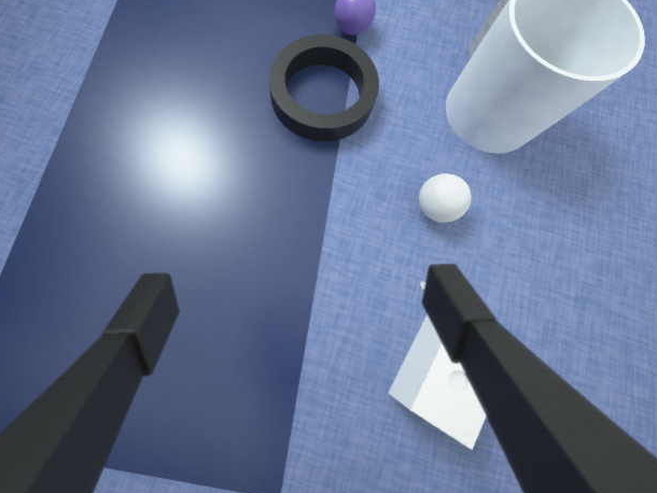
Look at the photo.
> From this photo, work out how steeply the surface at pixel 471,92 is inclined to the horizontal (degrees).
88 deg.
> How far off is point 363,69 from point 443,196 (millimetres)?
148 millimeters.
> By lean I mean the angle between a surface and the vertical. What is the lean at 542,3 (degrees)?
1 deg.
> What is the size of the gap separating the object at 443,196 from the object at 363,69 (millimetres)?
83 millimeters.
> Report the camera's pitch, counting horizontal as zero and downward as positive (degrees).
76 deg.
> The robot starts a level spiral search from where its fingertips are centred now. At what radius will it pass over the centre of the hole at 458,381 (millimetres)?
121 millimeters.
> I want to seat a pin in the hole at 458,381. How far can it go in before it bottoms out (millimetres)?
4 millimeters.
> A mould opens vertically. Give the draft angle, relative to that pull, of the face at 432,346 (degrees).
0 deg.
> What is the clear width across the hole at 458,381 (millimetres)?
14 millimeters.
